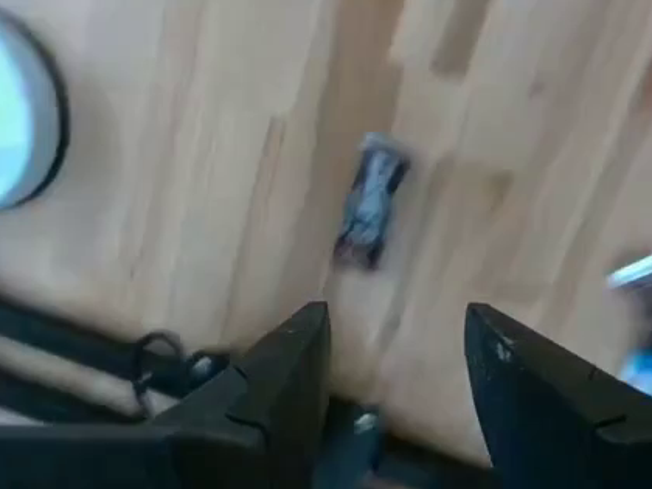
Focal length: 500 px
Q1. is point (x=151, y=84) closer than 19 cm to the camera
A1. No.

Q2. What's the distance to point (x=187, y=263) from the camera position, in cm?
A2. 32.8 cm.

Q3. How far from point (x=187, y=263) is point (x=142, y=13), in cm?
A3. 15.1 cm.

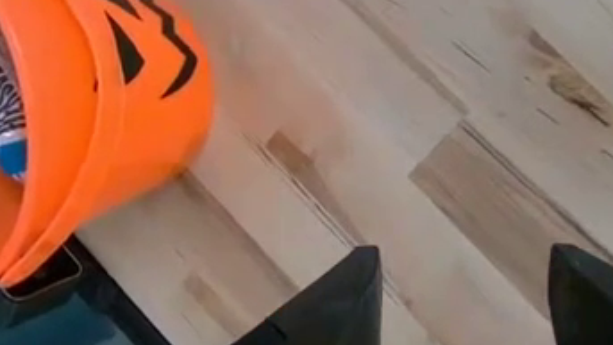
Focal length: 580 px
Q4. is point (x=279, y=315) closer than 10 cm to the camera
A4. Yes.

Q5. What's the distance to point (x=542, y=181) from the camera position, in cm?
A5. 24.1 cm.

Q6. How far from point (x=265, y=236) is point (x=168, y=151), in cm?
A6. 6.7 cm.

